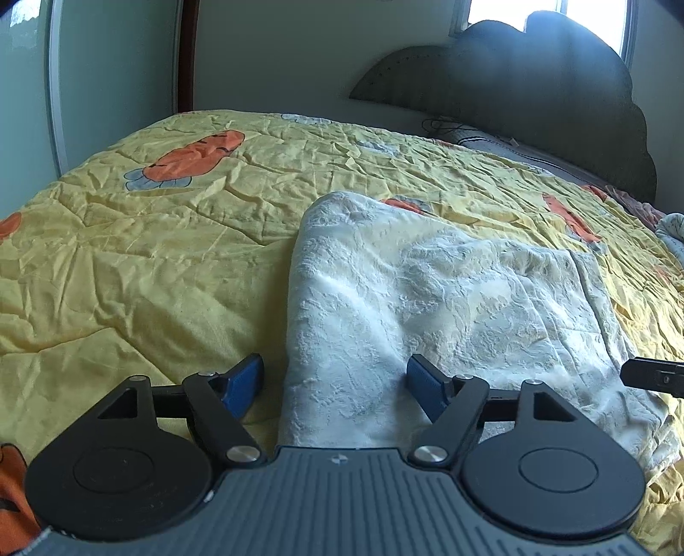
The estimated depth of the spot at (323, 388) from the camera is 0.13 metres.
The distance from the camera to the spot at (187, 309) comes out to 0.17 metres.
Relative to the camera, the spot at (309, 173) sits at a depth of 0.35 metres.
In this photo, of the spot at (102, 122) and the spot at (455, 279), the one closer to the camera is the spot at (455, 279).
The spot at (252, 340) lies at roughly 0.16 metres from the camera.
